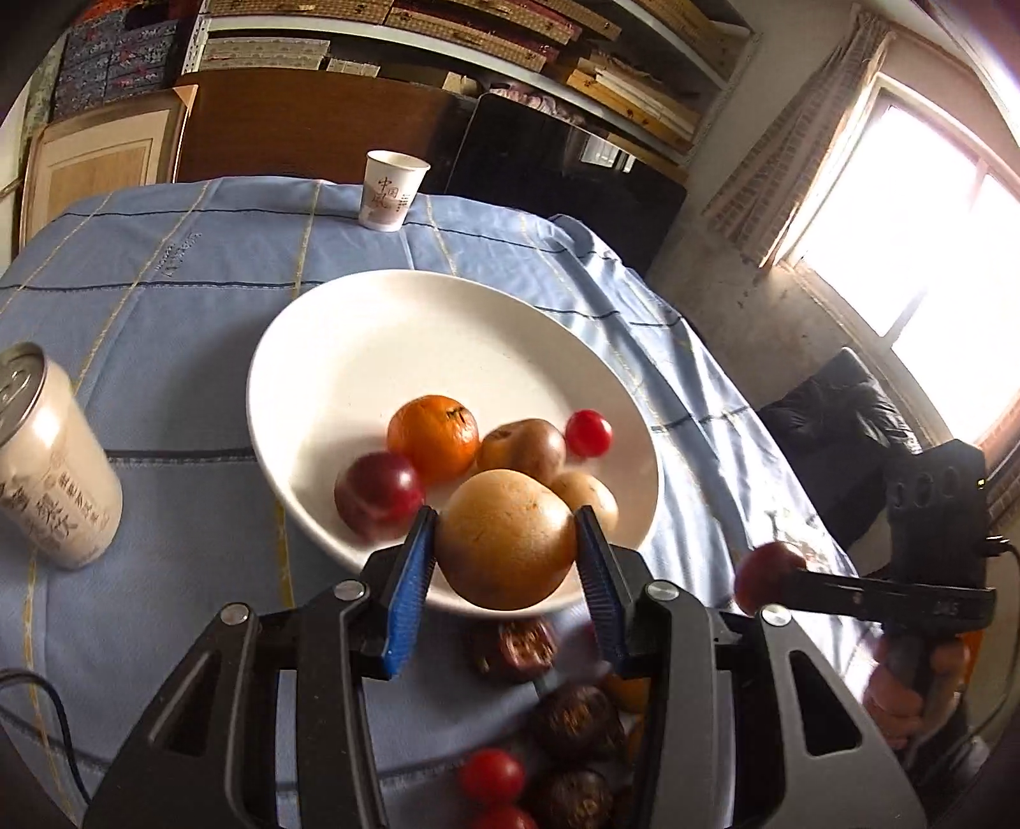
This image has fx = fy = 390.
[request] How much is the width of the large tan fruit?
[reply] 41 millimetres
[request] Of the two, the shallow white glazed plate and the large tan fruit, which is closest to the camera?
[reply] The large tan fruit
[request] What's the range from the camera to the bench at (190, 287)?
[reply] 226 millimetres
